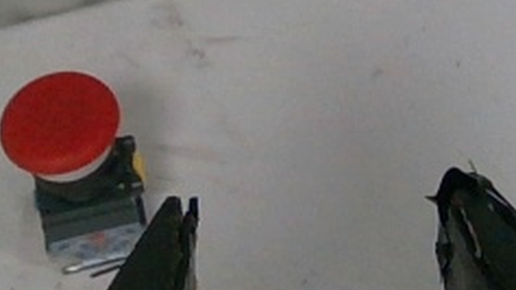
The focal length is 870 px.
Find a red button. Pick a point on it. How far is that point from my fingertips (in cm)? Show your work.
Where the fingertips would meet: pixel (278, 212), depth ≈ 10.0 cm
Red button: pixel (62, 116), depth ≈ 27.0 cm
Ahead = object depth - fingertip depth = 27.0 - 10.0 = 17.0 cm
Right of the fingertips ≈ -5.4 cm
Down from the fingertips ≈ 0.8 cm
Total distance = √(ahead² + right² + down²) = √(17.0² + (-5.4)² + 0.8²) = 17.9 cm
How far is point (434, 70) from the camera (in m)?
0.362
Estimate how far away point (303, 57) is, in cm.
37.1
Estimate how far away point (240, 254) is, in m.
0.314
